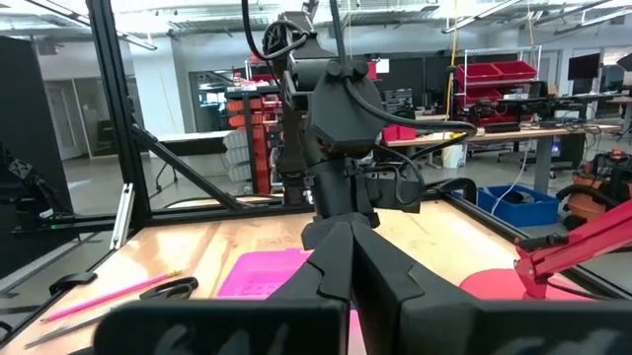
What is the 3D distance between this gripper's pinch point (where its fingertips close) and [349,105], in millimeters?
172

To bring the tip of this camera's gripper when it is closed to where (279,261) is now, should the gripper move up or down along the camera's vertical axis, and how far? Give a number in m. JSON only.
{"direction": "down", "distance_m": 0.112}

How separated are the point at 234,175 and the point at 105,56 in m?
2.263

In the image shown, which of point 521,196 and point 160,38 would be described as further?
point 160,38

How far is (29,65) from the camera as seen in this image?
2.383 metres

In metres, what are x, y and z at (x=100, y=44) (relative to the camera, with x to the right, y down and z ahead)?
(-0.448, -0.279, 0.653)

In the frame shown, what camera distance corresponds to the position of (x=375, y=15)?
4.798 meters

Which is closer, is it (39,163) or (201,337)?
(201,337)

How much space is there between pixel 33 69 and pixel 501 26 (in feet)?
19.187

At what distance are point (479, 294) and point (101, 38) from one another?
0.813 m

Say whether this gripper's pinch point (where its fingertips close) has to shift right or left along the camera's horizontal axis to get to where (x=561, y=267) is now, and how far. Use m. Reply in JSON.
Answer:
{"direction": "right", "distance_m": 0.204}

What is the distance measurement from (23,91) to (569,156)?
16.527 feet

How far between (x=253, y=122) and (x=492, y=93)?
8.829 ft

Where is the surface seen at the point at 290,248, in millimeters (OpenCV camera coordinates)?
(-48, 125, 585)

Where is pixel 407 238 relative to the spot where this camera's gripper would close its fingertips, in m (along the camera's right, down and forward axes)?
(0.157, 0.090, 0.482)

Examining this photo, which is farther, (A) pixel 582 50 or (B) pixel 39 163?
(A) pixel 582 50

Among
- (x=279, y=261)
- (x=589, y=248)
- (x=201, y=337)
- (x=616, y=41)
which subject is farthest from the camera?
(x=616, y=41)

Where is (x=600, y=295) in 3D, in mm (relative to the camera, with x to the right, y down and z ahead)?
(344, 140, 383)

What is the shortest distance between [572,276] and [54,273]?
302.6 centimetres

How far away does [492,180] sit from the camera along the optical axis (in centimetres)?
330.0

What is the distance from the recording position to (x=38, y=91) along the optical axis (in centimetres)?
240.3

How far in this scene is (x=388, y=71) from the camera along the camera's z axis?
4622 millimetres

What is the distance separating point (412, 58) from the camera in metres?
4.614

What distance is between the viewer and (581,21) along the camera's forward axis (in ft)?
15.712

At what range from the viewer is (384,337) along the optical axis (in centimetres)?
6.7

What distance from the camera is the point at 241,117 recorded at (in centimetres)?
280.5

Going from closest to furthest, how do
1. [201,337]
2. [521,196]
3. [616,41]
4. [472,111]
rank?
[201,337] → [521,196] → [472,111] → [616,41]
